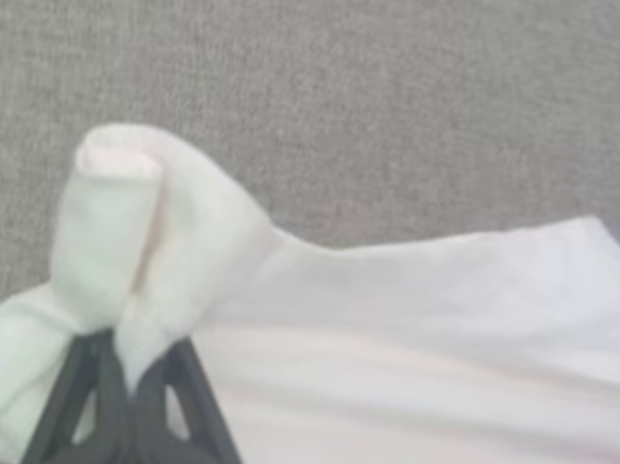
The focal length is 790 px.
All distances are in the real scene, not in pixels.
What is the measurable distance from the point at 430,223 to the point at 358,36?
61 millimetres

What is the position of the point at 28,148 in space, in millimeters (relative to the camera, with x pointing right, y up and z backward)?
(-66, 21, -179)

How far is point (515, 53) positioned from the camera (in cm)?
25.8

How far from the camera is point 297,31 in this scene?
0.753 ft

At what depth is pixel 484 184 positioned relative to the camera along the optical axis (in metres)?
0.229

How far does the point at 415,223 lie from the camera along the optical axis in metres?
0.214

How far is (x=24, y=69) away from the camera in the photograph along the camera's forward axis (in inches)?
7.43

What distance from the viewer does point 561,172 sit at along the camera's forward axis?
0.794 ft

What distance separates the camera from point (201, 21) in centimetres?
21.8

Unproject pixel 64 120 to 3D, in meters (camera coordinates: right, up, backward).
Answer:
(-0.060, 0.028, -0.186)

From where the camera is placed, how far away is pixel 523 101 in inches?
9.84

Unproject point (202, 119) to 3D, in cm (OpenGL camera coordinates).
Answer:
(-2.8, 2.9, -20.2)

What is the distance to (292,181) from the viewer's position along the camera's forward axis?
205mm
